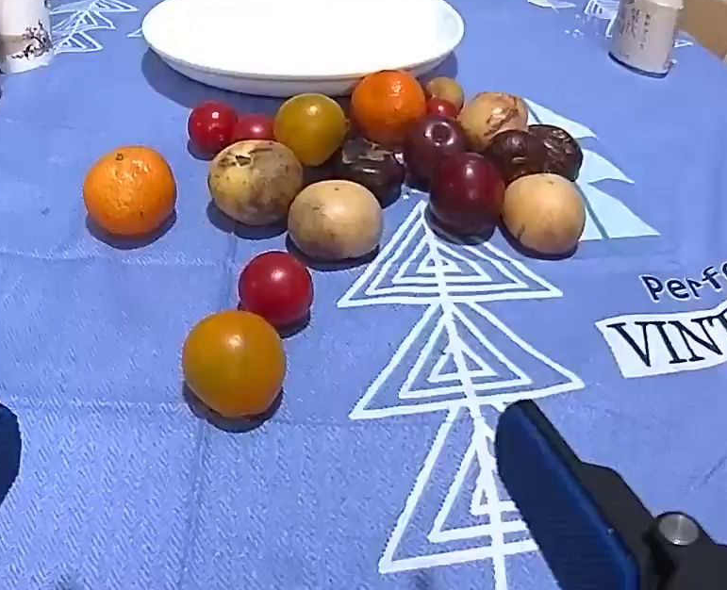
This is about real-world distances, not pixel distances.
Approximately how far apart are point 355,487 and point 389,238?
0.136 meters

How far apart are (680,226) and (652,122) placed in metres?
0.141

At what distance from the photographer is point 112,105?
367 millimetres

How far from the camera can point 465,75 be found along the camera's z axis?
16.97 inches

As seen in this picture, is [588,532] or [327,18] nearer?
[588,532]

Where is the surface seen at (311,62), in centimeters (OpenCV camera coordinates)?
(-3.6, -17.6, 41.6)

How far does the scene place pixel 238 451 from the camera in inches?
7.72

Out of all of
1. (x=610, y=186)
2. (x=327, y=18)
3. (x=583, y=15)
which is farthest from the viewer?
(x=583, y=15)

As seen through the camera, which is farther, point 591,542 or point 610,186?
point 610,186

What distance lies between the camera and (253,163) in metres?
0.267

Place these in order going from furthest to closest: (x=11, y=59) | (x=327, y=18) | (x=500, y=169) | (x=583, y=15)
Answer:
(x=583, y=15) > (x=327, y=18) > (x=11, y=59) > (x=500, y=169)

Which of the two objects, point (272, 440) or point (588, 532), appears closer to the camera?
point (588, 532)

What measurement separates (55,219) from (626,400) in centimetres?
29.2

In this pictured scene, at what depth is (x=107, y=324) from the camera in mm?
231

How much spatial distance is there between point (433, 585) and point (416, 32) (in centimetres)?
42.7

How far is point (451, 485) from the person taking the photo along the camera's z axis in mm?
193

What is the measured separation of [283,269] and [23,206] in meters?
0.168

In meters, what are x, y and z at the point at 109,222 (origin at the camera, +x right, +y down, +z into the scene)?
(-0.120, -0.034, 0.256)

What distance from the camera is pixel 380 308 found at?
255mm

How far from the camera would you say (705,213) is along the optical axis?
1.078 ft

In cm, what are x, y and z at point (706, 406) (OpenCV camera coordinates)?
(15.4, 5.1, 22.2)

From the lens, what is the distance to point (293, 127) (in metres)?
0.283

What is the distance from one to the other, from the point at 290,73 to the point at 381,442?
23.3 centimetres
